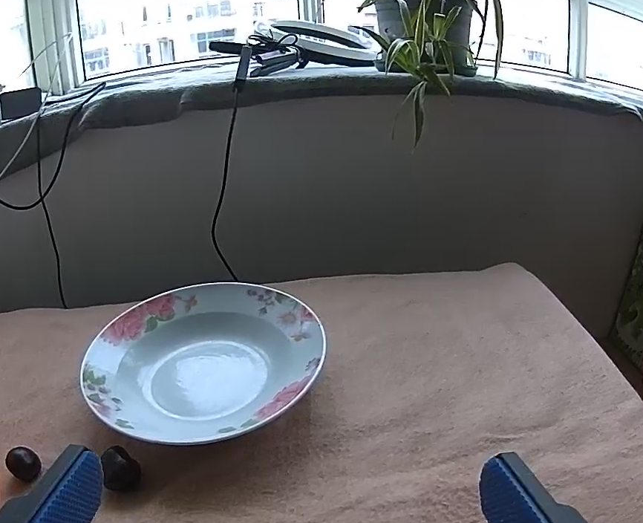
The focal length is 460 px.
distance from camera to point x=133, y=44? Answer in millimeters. About 1150 mm.
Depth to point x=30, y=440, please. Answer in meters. About 0.263 m.
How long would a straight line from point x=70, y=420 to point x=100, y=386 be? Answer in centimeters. About 4.1 cm.
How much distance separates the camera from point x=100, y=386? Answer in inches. About 11.1 in.
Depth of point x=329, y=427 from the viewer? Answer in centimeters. About 28.3 cm.
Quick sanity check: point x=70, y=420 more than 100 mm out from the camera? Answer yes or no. Yes.
